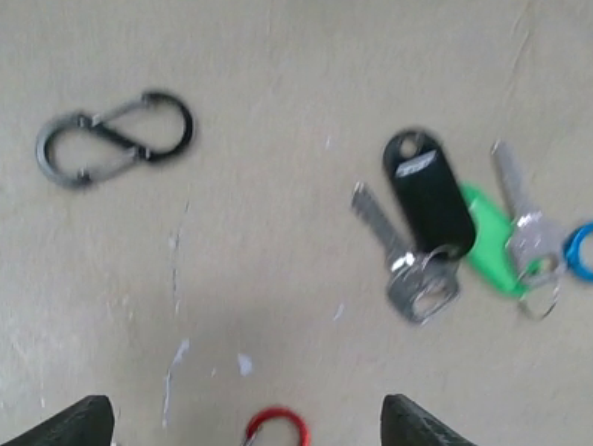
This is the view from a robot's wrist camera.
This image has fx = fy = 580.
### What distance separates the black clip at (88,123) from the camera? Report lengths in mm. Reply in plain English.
Around 188mm.

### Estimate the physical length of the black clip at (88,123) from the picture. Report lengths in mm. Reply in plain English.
Best guess, 51mm.

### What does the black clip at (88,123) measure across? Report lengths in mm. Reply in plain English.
19mm

